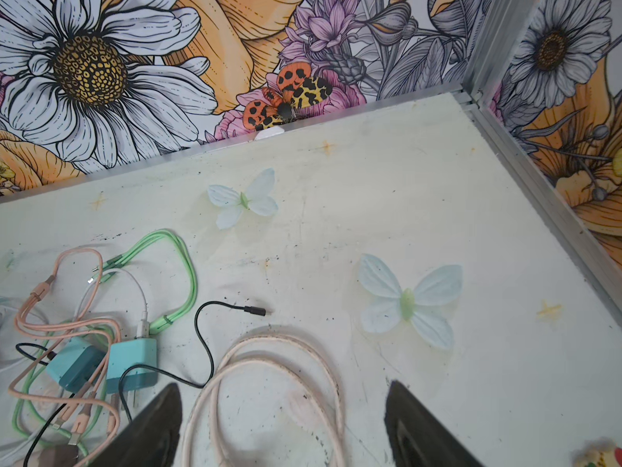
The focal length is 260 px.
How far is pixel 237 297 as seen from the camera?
11.58 inches

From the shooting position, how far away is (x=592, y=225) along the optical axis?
353 millimetres

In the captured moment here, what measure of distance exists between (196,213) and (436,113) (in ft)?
1.239

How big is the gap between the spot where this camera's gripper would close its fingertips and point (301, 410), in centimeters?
17.4

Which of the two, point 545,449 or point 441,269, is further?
point 441,269

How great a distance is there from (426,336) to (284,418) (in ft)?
0.502

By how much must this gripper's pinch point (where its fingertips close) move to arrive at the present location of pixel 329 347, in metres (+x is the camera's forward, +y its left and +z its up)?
(0.170, -0.029, -0.053)

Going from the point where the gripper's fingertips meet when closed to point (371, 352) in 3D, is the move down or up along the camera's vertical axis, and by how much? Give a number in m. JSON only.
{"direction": "down", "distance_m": 0.053}

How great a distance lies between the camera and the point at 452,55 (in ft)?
1.461

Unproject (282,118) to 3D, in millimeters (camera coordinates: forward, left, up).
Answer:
(464, 54, 186)

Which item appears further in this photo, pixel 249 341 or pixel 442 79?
pixel 442 79

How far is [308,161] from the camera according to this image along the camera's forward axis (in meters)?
0.393

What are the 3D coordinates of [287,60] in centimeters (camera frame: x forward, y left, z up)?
(39.0, 3.8, 23.5)

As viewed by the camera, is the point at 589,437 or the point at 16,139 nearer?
the point at 589,437

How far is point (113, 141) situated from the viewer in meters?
0.423

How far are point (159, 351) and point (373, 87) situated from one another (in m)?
0.478

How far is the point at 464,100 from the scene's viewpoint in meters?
0.443

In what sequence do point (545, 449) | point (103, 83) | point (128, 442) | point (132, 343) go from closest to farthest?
point (128, 442), point (545, 449), point (132, 343), point (103, 83)

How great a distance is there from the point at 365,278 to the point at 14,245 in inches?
21.09

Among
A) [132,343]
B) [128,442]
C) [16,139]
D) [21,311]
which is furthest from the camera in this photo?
[16,139]

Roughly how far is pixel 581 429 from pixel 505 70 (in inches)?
17.09

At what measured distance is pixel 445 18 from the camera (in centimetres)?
40.0

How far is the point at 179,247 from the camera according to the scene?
33.5 centimetres

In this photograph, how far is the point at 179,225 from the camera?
1.161 ft

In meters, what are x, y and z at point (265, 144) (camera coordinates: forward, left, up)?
(0.421, 0.076, 0.131)

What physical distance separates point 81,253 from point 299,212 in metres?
0.323

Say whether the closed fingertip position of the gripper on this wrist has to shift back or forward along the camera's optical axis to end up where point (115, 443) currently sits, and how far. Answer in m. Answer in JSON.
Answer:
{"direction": "back", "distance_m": 0.032}
